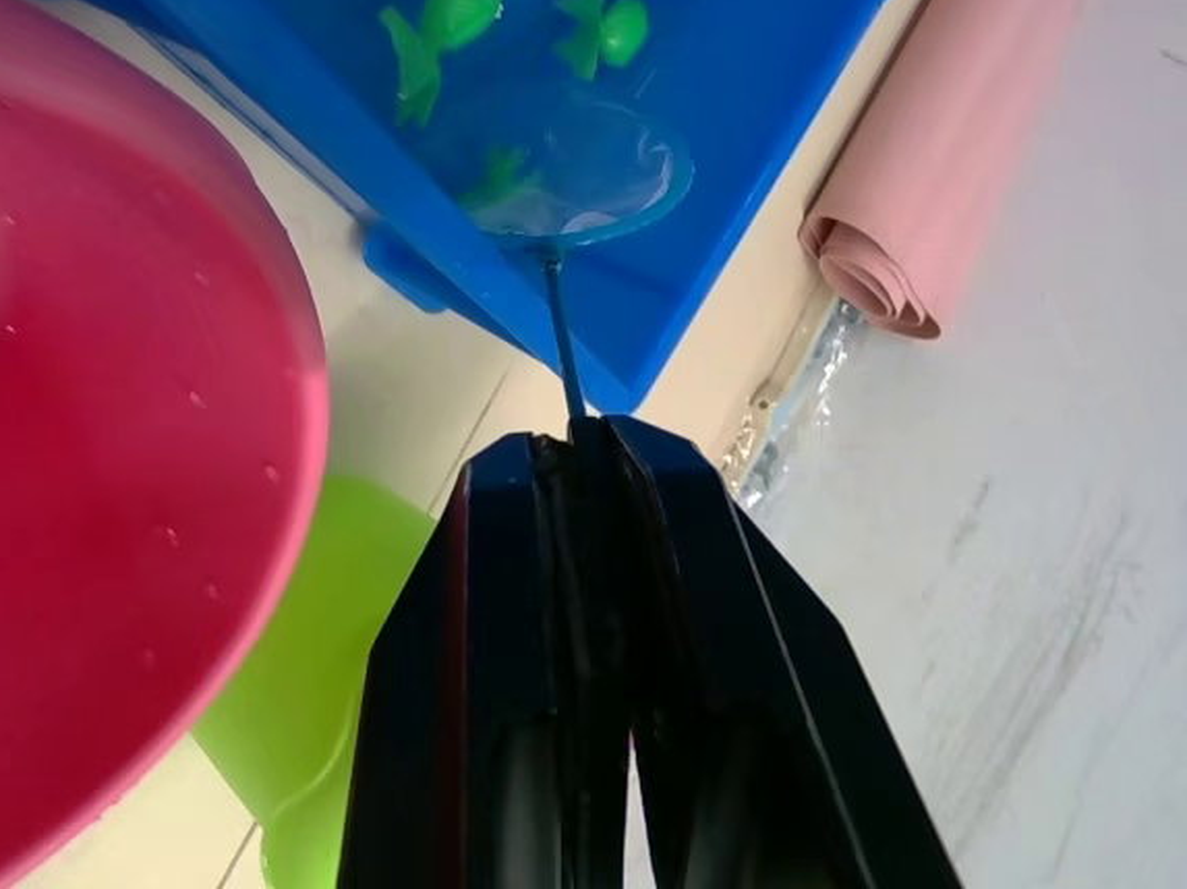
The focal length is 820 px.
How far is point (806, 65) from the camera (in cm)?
24.5
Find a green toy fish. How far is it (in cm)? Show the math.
Position in the image: (614, 34)
Edge pixels: (568, 61), (616, 1)
Size in pixels = sqrt((616 - 568)**2 + (61 - 1)**2) = 77 px
Actual size ~ 2.3 cm
Depth = focal length * actual size / size in pixels = 820 * 2.3 / 77 = 24.5 cm
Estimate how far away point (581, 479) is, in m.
0.080
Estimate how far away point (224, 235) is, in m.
0.103
